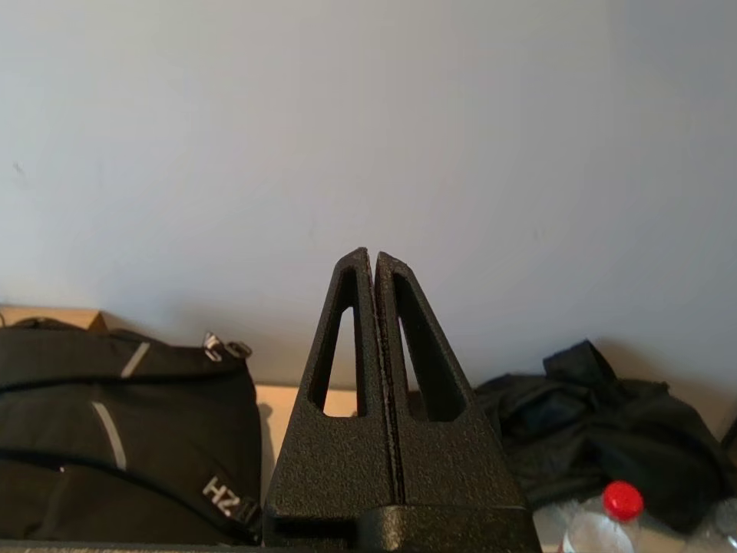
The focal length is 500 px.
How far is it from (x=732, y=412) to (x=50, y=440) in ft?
3.249

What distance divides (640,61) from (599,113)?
0.060m

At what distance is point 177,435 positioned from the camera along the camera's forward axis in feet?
1.829

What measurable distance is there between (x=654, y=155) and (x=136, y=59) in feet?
2.020

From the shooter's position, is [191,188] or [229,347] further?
[229,347]

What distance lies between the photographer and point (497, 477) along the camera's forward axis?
7.3cm

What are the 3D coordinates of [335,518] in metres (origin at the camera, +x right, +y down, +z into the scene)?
(-0.004, 0.032, 0.066)

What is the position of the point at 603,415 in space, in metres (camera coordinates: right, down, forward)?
(0.310, 0.185, 0.677)

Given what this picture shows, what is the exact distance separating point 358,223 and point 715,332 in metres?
0.539

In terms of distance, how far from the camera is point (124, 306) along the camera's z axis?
0.824 metres

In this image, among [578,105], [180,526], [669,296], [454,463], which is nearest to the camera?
[454,463]

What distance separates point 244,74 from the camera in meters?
0.577

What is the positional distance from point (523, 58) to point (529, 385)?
443mm

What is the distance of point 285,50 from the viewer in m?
0.557

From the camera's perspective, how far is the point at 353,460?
7.3cm

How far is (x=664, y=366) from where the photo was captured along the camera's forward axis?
0.794 metres

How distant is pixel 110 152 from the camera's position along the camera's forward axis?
650 millimetres

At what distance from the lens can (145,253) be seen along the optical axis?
29.59 inches

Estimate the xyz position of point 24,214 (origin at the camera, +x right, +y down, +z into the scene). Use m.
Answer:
(-0.528, -0.095, 0.727)

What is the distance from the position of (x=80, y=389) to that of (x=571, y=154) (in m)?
0.640

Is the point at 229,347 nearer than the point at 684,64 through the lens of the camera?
No

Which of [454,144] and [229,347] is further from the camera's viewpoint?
[229,347]

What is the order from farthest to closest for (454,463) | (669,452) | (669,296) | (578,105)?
(669,296), (669,452), (578,105), (454,463)
